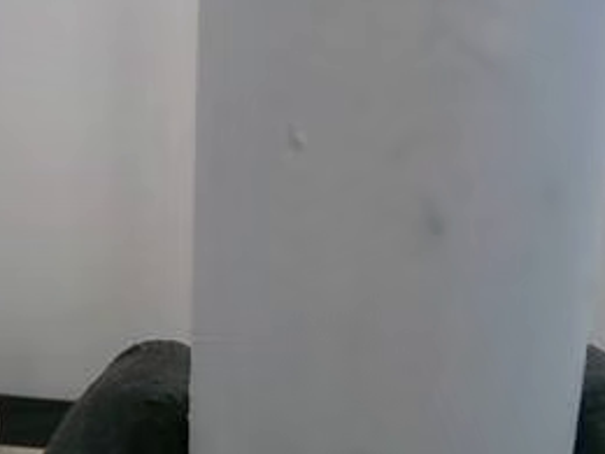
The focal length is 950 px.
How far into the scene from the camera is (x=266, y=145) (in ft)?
0.199

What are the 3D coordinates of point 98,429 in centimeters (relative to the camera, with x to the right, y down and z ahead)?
(-1.5, 1.5, 7.1)

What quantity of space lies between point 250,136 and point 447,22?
1.4 cm

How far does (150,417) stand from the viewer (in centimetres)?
7.3

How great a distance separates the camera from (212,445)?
0.066 metres

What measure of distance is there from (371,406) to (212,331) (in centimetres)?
1.2

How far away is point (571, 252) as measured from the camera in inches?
2.48

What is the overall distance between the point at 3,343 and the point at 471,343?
81.5cm

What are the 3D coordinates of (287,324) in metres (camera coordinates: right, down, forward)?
(-0.001, 0.006, 0.061)

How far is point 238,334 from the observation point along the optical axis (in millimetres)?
63

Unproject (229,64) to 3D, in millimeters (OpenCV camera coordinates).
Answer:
(-5, -10, 62)

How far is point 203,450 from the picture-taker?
0.221 ft

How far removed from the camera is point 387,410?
0.060 meters

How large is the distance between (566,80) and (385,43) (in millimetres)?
12

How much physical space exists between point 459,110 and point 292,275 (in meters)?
0.015

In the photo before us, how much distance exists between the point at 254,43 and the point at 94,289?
2.546 feet

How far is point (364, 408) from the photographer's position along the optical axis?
60 millimetres

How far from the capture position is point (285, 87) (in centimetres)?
6.0
